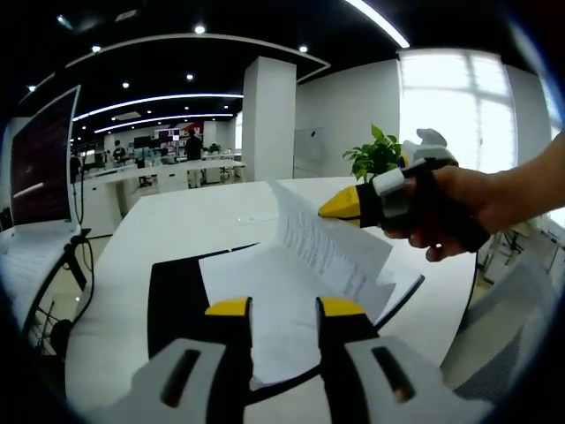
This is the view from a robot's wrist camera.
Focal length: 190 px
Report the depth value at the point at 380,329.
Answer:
7.9 in
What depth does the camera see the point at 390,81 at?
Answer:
74.3 in
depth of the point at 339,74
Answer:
103.6 in
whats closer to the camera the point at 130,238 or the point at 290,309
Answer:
the point at 290,309
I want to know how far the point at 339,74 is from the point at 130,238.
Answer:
146.6 in
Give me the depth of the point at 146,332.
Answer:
6.5 in
